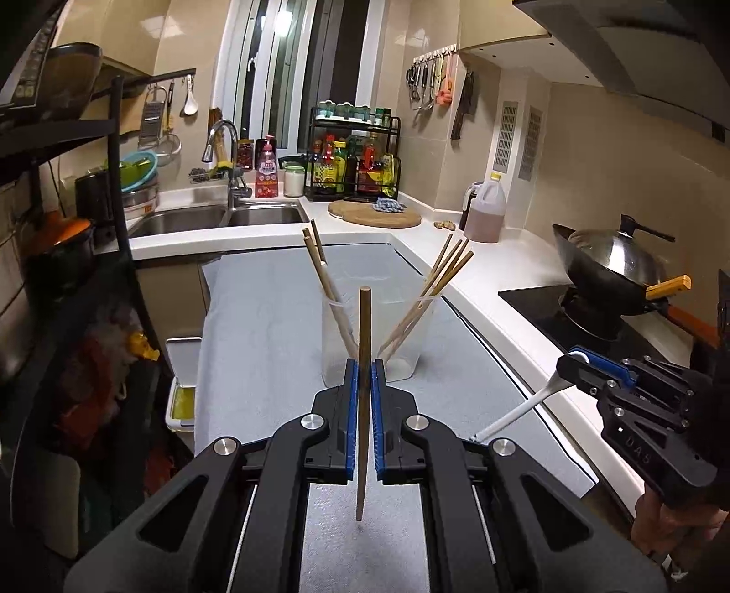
Let me know the depth of the spot at [250, 272].
(1) 1256 millimetres
(2) 2425 millimetres
(3) 651 millimetres
(4) 4679 millimetres
Answer: (3)
What is the Euclidean distance between the spot at [381, 262] and the spot at [580, 247]?
(1) 296 millimetres
(2) 513 millimetres
Answer: (2)
Depth to the spot at [381, 262], please.
(1) 759 millimetres
(2) 176 millimetres
(3) 366 millimetres
(4) 1576 millimetres
Answer: (1)
What depth does the camera see the spot at [233, 223] at?
(1) 952 millimetres
(2) 629 millimetres
Answer: (1)
What's the distance to the spot at [181, 359] from the camera position?
(1) 380 millimetres
(2) 818 millimetres
(3) 177 millimetres
(4) 1760 millimetres
Answer: (2)
Is the spot at [580, 247] nearer to the camera than the spot at [328, 73], or the other way round?
(1) the spot at [328, 73]
(2) the spot at [580, 247]
Answer: (2)
